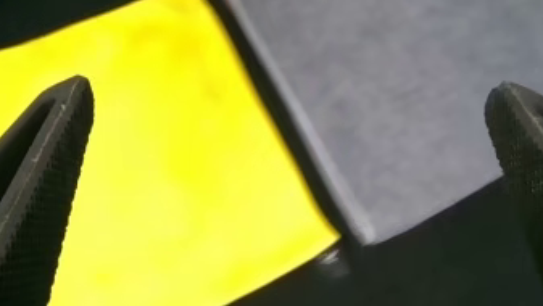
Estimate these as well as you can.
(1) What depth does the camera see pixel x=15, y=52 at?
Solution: 448mm
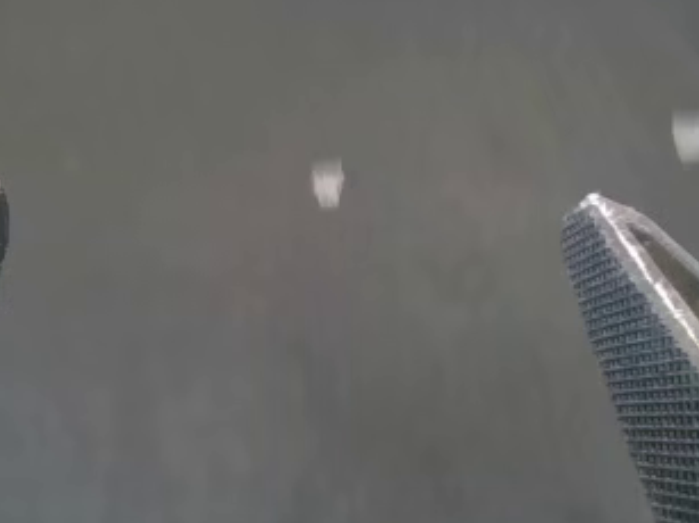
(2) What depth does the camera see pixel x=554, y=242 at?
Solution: 406mm
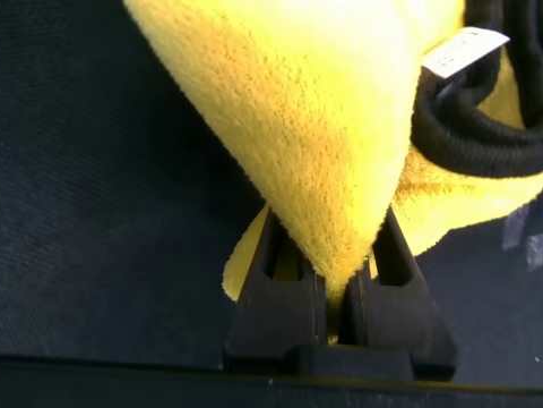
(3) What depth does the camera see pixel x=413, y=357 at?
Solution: 71mm
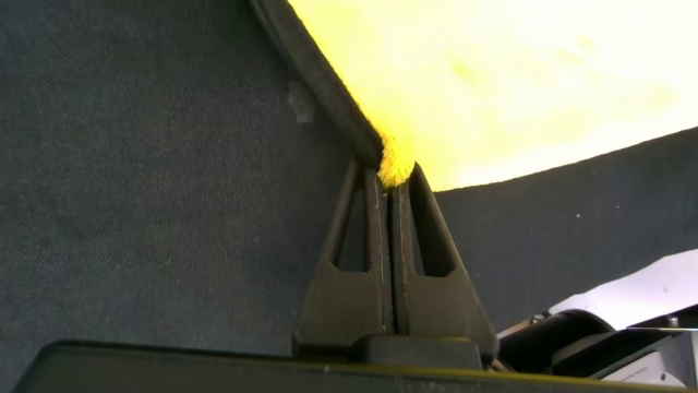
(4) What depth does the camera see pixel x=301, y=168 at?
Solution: 216mm
